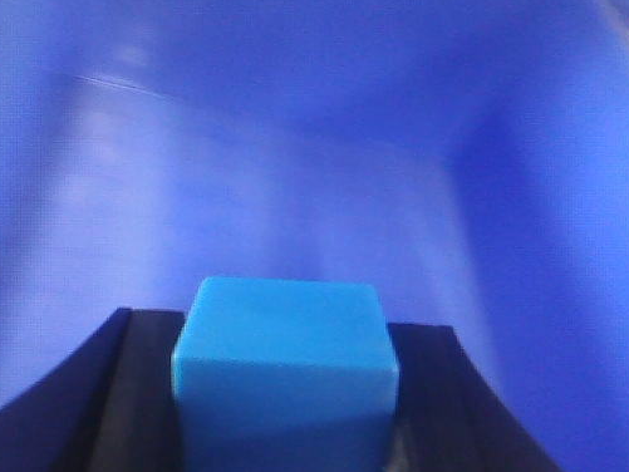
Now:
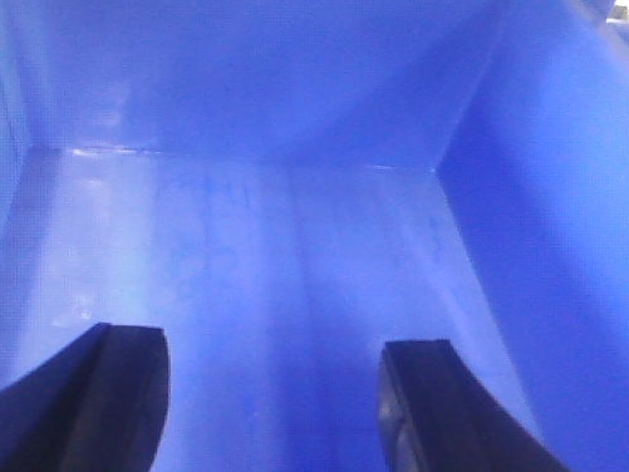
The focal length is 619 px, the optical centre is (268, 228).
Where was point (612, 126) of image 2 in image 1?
[628, 137]
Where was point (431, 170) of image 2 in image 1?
[442, 158]
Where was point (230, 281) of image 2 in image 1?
[234, 236]
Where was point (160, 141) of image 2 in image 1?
[183, 90]
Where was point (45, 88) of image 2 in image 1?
[80, 19]
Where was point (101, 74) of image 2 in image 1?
[136, 14]
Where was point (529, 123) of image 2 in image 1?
[546, 125]
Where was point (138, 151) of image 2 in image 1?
[158, 93]
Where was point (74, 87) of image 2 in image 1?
[108, 22]
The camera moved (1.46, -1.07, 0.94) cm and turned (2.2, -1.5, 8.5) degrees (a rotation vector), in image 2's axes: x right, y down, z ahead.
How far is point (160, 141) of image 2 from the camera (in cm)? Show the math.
Same point in image 1: (183, 90)
Lens distortion: small
With the camera's turn undone = (183, 90) rotated by (-2.2, 1.5, -8.5) degrees = (182, 128)
Parallax in x = 182 − 160 = 22 px
Pixels from centre = 182 − 268 = -86 px
Depth = (focal length × move right − pixels from centre × move ahead) / parallax = (619 × 1.46 − (-86) × 0.94) / 22 = (903.74 − (-80.84)) / 22 = 984.58 / 22 = 44.8 cm
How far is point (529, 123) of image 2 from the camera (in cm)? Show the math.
Same point in image 1: (546, 125)
Lens distortion: small
With the camera's turn undone = (546, 125) rotated by (-2.2, 1.5, -8.5) degrees = (547, 107)
Parallax in x = 547 − 529 = 18 px
Pixels from centre = 547 − 268 = 279 px
Depth = (focal length × move right − pixels from centre × move ahead) / parallax = (619 × 1.46 − 279 × 0.94) / 18 = (903.74 − 262.26) / 18 = 641.48 / 18 = 35.6 cm
